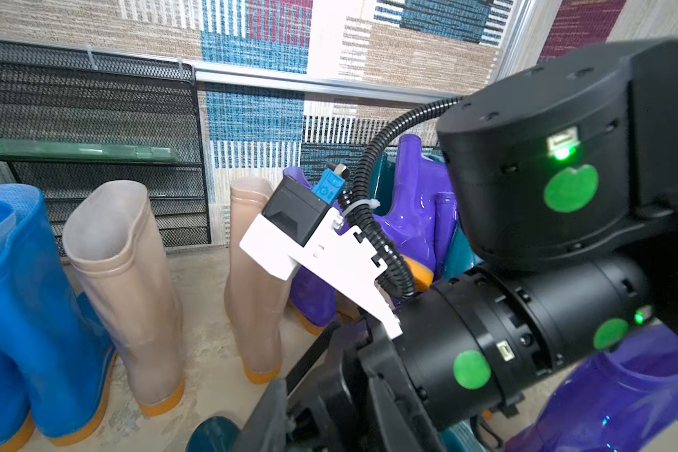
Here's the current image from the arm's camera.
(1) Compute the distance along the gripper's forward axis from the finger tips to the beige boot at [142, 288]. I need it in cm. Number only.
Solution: 15.9
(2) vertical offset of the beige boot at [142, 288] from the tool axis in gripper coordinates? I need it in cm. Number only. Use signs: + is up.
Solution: -7.6
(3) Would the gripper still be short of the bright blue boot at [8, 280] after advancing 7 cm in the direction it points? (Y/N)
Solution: Y
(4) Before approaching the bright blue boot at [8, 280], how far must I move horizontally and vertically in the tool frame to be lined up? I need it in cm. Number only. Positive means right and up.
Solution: -25.4, -3.8
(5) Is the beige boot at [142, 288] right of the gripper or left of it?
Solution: left
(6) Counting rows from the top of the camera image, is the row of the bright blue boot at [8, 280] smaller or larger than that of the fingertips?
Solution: smaller
